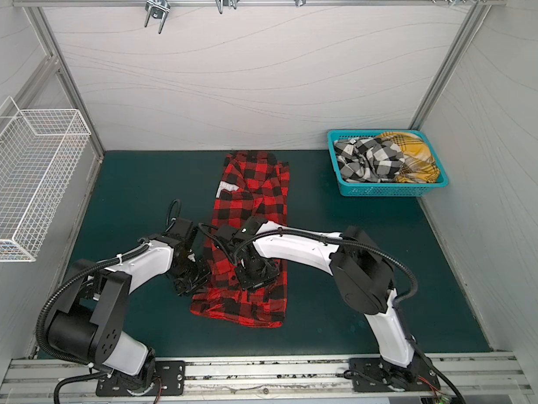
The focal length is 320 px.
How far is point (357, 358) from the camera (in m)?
0.776
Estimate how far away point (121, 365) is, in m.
0.577
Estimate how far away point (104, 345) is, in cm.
44.8
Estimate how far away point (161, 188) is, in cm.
111.1
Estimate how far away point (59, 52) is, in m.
0.953
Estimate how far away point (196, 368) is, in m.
0.775
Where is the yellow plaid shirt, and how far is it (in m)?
(419, 165), 1.052 m
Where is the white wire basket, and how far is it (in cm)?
(1, 202), 69.8 cm
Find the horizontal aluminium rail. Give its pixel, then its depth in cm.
(154, 0), 79.8 cm
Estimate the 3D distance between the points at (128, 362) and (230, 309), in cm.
31.4
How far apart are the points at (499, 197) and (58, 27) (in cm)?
128.1
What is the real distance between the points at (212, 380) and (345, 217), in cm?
63.6
